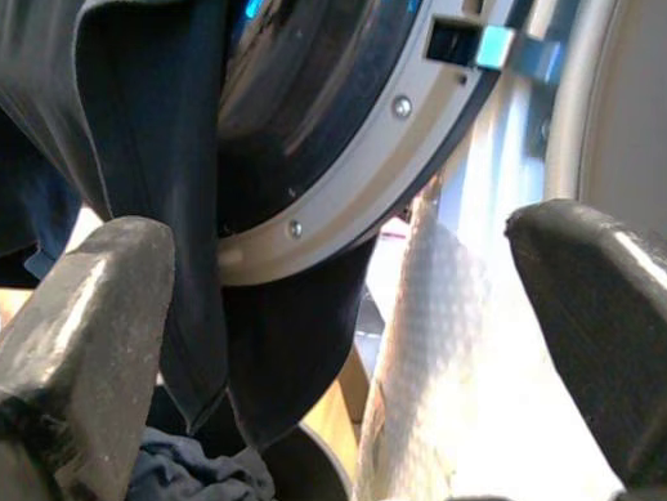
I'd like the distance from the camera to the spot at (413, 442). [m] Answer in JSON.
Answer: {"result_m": 0.261}
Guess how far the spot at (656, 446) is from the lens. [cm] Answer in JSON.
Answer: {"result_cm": 6.7}
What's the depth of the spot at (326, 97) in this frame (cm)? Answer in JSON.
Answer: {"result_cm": 25.0}
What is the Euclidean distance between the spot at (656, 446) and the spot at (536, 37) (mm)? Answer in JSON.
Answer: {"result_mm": 169}
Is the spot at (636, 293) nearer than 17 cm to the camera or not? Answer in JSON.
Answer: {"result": true}
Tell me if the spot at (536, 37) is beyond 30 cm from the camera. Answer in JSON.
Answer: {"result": false}
